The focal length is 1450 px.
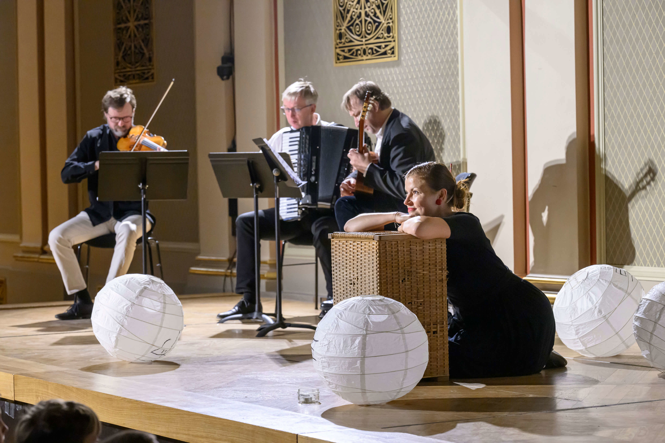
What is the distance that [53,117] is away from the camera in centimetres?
1503

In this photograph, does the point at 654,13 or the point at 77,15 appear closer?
the point at 654,13

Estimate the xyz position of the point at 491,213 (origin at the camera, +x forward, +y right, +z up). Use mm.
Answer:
(9227, 1013, 48)

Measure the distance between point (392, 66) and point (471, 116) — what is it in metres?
1.27

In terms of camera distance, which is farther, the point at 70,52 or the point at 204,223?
the point at 70,52

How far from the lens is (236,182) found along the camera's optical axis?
8109 mm

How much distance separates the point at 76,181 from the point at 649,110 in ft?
13.0

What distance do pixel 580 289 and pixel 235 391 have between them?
5.06 feet

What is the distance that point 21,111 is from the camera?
50.4 ft

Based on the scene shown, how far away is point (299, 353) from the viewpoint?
676 cm

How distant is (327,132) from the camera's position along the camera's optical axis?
8.94m

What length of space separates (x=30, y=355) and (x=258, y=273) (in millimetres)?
1815

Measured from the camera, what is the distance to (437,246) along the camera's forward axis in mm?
5477

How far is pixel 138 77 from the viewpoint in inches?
563

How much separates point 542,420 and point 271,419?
2.65 feet

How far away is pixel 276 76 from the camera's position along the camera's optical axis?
1178cm

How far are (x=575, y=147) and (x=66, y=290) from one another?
4623 millimetres

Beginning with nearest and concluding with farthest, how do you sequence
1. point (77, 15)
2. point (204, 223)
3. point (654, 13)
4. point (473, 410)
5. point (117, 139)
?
point (473, 410) → point (654, 13) → point (117, 139) → point (204, 223) → point (77, 15)

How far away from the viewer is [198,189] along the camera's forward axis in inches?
513

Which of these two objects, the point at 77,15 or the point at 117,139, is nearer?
the point at 117,139

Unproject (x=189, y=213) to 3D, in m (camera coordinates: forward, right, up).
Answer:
(13.75, -1.35, 0.08)

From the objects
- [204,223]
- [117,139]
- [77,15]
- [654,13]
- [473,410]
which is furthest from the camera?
[77,15]

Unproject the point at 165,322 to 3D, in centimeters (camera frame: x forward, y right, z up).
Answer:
(604, -70, -42)
